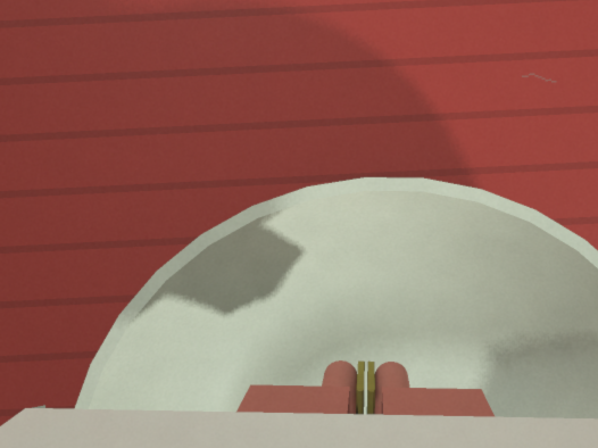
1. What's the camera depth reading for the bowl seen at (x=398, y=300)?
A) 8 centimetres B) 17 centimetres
B
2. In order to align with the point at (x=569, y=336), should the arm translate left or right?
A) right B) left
A
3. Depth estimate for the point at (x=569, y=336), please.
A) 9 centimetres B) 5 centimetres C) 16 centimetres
C
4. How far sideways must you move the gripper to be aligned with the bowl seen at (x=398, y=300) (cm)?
1 centimetre right.
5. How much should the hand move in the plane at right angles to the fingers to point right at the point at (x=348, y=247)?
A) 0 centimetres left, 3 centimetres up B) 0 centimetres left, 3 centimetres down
A
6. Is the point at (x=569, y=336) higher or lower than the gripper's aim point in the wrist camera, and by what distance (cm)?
1 centimetre up.
